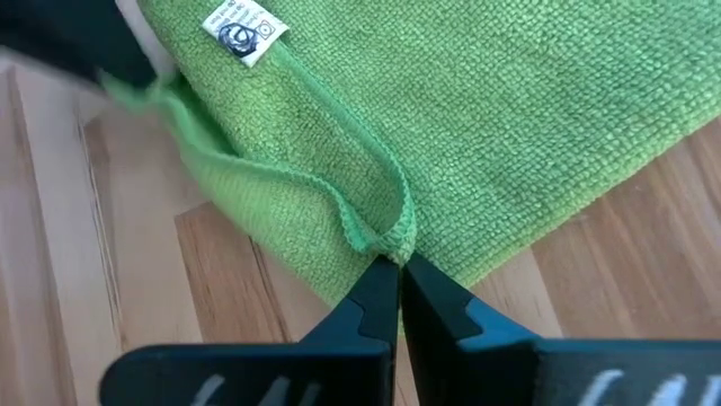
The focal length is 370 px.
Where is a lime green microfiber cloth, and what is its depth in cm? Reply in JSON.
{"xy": [426, 125], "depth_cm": 11.6}
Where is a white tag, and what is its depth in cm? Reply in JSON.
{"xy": [246, 28], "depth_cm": 13.4}
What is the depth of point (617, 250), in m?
0.098
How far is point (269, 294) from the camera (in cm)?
13.9
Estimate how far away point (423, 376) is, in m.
0.079
